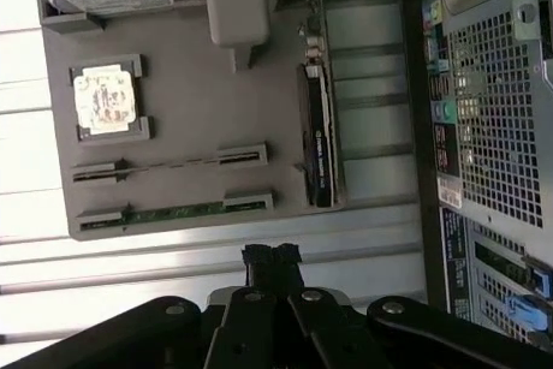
Tell me how wide the square silver processor chip at column 105, row 100 is. Answer in millimetres. Just the number.
Answer:
44
What's the camera's distance to the square silver processor chip at column 105, row 100? Answer in millimetres. Just the number.
Answer:
348
